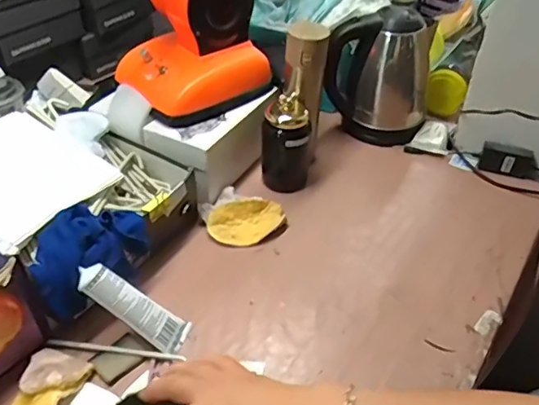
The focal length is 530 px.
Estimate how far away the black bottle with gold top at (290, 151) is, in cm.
84.7
